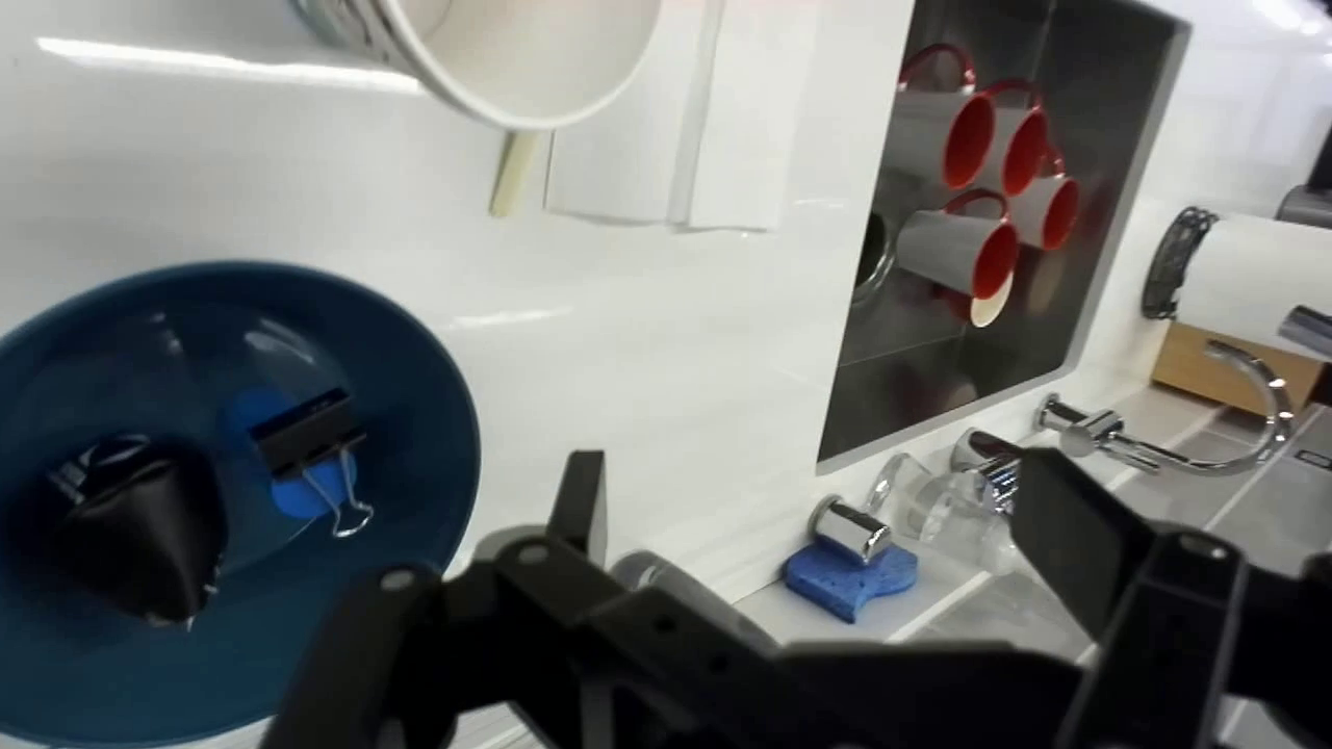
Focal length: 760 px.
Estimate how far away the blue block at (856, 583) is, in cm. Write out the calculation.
Actual size ~ 11.7 cm
Edges: (784, 581), (912, 586)
Size in pixels = sqrt((912 - 784)**2 + (586 - 581)**2) = 128 px
Depth = focal length * actual size / size in pixels = 760 * 11.7 / 128 = 69.5 cm
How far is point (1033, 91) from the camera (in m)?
0.712
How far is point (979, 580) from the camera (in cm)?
71.8
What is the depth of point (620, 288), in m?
0.424
